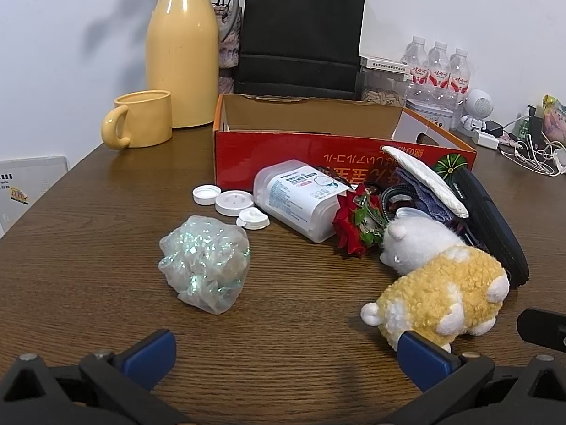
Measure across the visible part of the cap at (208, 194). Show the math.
True span ≈ 2.9 cm
Edges: (193, 196), (220, 193)
Apparent span = √((220 − 193)² + (196 − 193)²) = 27 px
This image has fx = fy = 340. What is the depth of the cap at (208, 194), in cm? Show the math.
Depth = focal length × true span / apparent span = 340 × 2.9 / 27 = 36.5 cm
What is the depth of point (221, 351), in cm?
20.5
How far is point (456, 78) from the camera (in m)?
0.697
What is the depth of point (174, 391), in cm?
17.8
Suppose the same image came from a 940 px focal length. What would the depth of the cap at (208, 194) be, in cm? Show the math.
Depth = focal length × true span / apparent span = 940 × 2.9 / 27 = 101.0 cm
